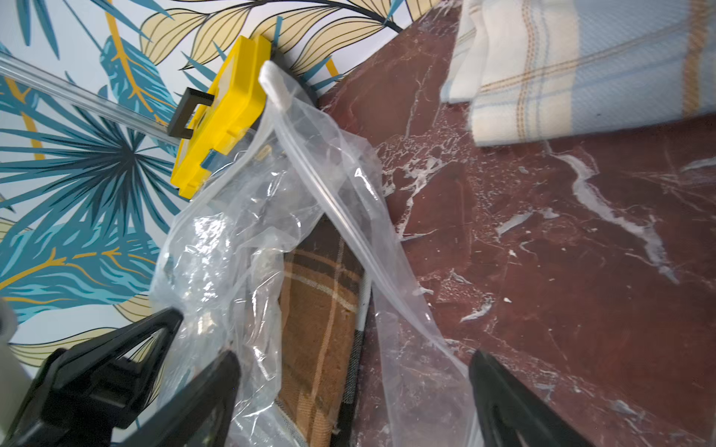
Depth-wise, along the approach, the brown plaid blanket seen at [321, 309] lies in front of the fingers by 0.17 m.
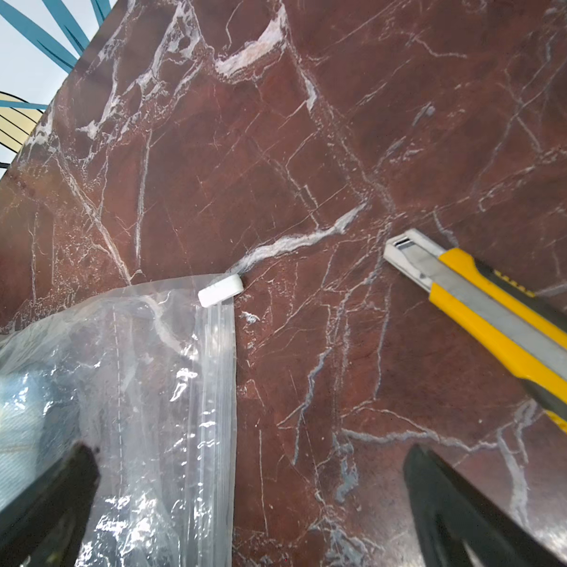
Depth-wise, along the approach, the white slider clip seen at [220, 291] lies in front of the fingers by 0.14 m.
